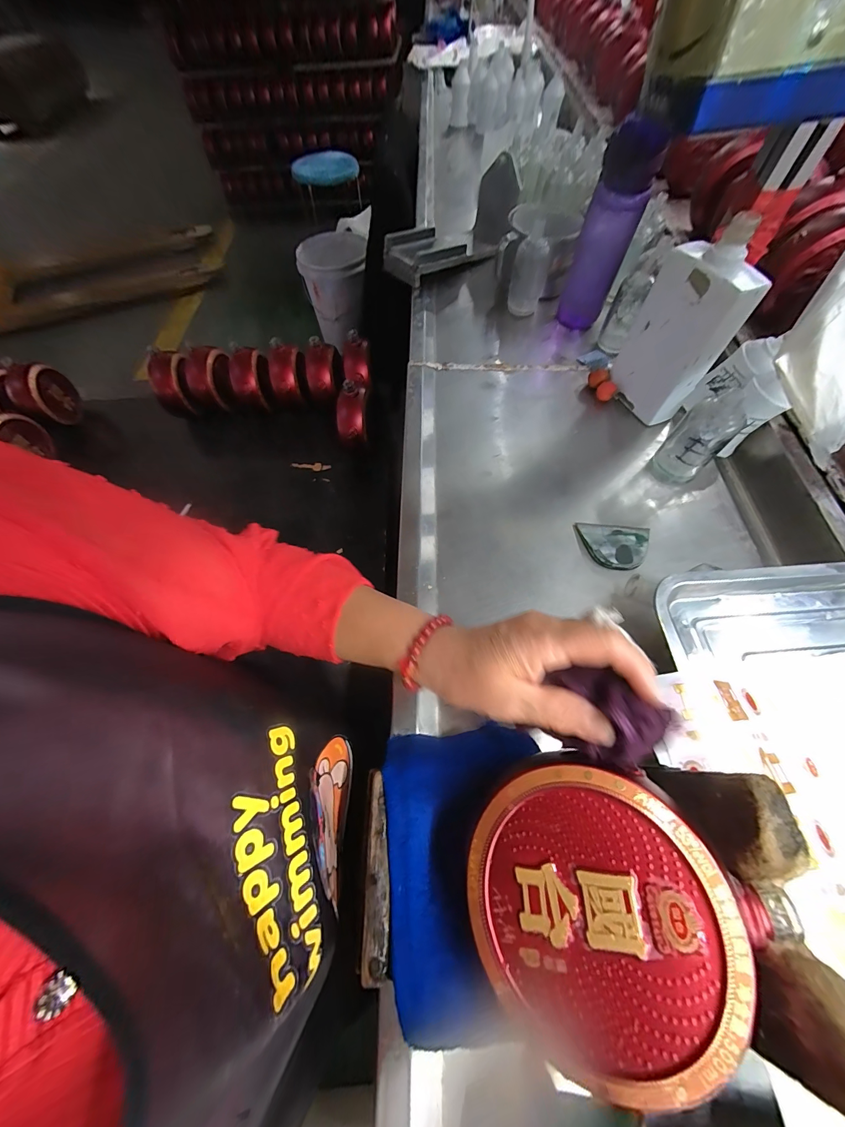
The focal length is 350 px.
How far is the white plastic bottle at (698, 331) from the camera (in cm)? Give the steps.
Edge pixels: (757, 214), (621, 398)
Real size ≈ 28.8 cm
Size in the image = √((757 − 621)² + (398 − 214)²) = 229 px
Distance from the camera = focal length × real size / size in the image = 350 × 28.8 / 229 = 44.0 cm
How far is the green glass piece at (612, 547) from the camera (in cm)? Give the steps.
Edge pixels: (573, 528), (650, 535)
Real size ≈ 8.9 cm
Size in the image = √((650 − 573)² + (535 − 528)²) = 77 px
Distance from the camera = focal length × real size / size in the image = 350 × 8.9 / 77 = 40.5 cm
